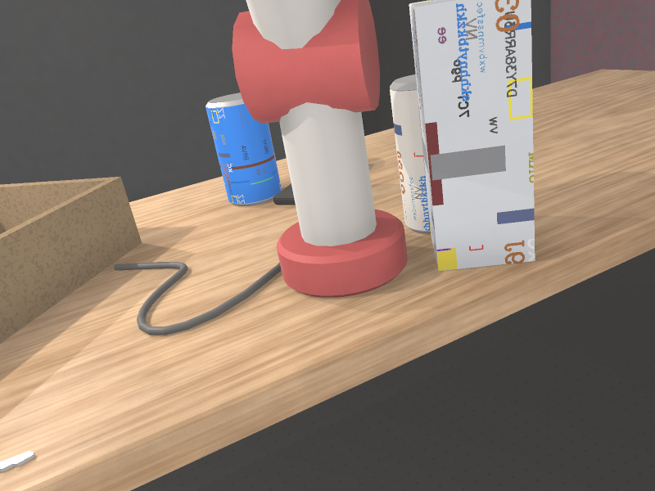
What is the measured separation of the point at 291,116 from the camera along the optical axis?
0.40 meters

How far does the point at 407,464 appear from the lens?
1.13 metres

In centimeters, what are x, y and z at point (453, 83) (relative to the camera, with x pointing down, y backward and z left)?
(-11.0, -38.0, -8.5)

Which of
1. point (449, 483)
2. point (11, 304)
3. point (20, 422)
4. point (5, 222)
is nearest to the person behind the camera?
point (20, 422)

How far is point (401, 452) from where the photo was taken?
1.16m

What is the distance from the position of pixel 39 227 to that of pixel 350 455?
0.88 m

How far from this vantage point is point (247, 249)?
54.4cm

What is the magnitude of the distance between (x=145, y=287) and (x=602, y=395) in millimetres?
1076

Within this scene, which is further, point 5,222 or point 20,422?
point 5,222

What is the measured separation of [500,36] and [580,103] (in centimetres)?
57.3

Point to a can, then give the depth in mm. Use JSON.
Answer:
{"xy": [243, 152], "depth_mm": 635}

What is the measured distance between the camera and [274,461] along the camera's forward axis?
1191 mm

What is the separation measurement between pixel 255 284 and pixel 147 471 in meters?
0.17

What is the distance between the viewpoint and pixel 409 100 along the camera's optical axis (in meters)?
0.46

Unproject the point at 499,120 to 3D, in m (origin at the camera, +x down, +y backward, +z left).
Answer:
(-0.086, -0.388, -0.118)

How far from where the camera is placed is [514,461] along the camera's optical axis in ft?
3.58

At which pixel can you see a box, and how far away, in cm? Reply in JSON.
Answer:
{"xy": [476, 128], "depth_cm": 39.2}

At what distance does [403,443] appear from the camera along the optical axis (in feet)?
3.88

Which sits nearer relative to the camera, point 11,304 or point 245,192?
point 11,304
